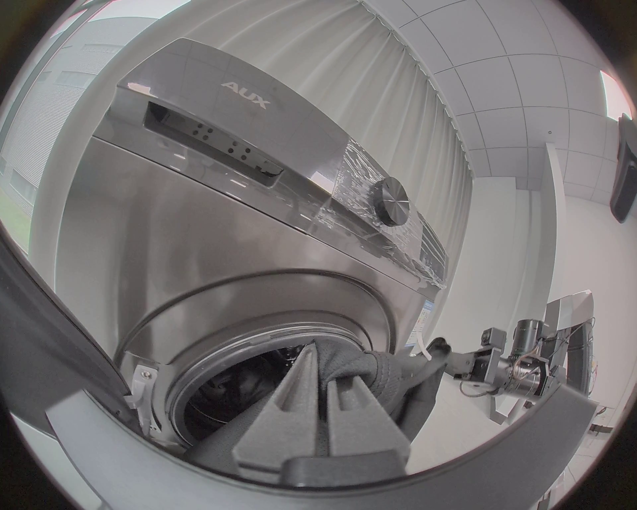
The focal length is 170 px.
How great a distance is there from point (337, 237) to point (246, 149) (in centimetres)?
11.1

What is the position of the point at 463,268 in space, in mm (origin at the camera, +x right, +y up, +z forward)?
(1983, -196, 1892)

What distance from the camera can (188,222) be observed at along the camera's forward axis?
0.106 m

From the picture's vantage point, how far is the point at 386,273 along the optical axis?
22.0 centimetres

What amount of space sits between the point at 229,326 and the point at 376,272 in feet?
0.578

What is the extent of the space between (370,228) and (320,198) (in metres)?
0.069

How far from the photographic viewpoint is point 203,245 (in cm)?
11.5

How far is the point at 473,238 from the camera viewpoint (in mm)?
1878

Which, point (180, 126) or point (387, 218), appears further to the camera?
point (387, 218)

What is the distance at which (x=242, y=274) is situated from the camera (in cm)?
13.5

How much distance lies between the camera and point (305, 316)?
0.183 meters

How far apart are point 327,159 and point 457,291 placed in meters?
2.610

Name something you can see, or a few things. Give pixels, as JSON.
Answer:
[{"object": "black cloth", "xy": [372, 369]}]

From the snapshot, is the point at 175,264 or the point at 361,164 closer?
the point at 175,264

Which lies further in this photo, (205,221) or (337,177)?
(337,177)

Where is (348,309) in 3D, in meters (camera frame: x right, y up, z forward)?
(0.039, -0.071, 0.212)

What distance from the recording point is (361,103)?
0.743m

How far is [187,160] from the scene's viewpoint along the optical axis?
9.5 centimetres
